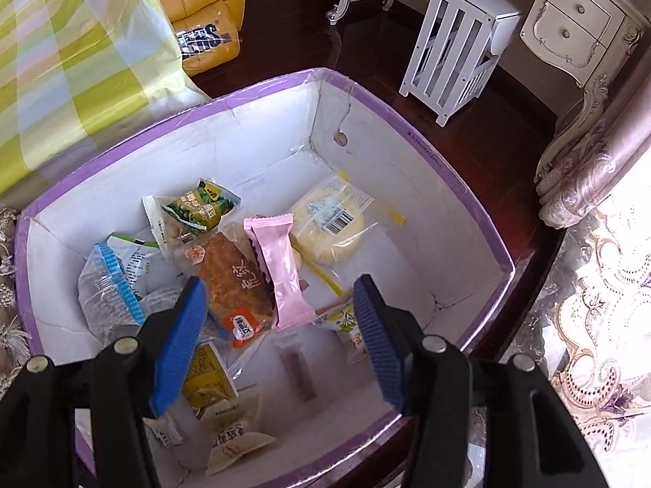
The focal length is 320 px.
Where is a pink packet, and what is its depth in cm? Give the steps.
Location: (277, 273)
Endpoints: (267, 217), (293, 328)
Size in the image = sqrt((293 - 267)**2 + (328 - 217)**2) = 114 px
Actual size ~ 8.3 cm
Distance = focal length * actual size / size in the image = 320 * 8.3 / 114 = 23.3 cm
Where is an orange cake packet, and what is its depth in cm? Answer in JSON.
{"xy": [230, 283], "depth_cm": 24.2}
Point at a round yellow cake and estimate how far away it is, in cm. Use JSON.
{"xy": [329, 228], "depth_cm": 27.0}
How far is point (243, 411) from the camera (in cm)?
21.7
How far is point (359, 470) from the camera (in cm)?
55.5
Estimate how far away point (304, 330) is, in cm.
26.4
